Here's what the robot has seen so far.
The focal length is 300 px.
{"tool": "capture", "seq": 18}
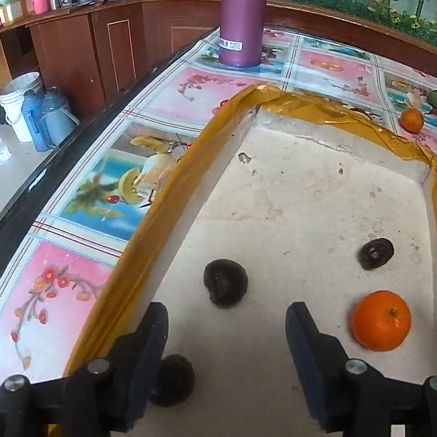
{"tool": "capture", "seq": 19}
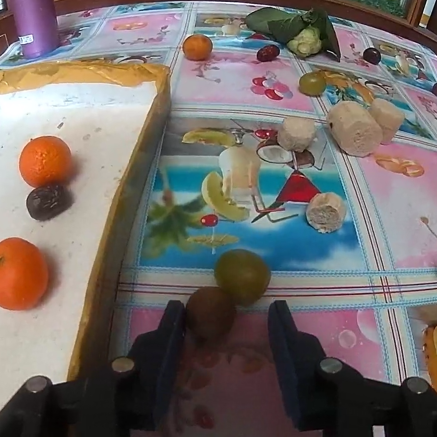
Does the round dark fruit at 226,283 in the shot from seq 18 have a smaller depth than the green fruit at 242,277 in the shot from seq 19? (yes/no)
No
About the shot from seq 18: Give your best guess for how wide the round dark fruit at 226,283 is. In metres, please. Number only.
0.023
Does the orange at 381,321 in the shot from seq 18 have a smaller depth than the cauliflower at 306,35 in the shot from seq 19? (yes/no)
Yes
